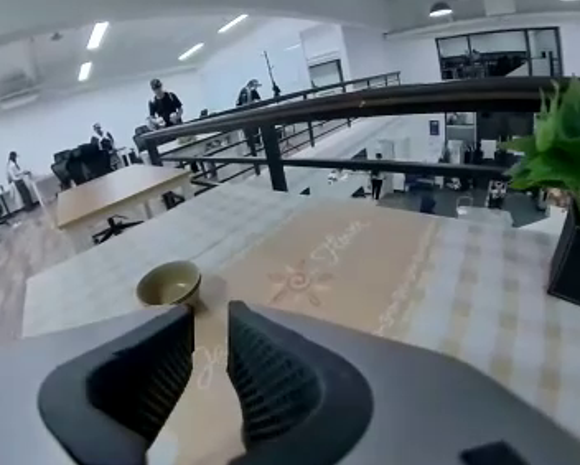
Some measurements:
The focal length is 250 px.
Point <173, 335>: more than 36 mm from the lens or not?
yes
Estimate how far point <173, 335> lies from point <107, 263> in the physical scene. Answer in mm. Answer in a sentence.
Measured point to point, point <107, 263> and point <173, 335> are 636 mm apart.
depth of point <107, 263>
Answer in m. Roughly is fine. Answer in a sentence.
Point <107, 263> lies at roughly 0.55 m from the camera.
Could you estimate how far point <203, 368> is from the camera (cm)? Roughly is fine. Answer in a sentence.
In this image, the depth of point <203, 368> is roughly 32 cm.
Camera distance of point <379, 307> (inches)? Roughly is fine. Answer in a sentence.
The camera is separated from point <379, 307> by 15 in.
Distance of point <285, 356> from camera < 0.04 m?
no
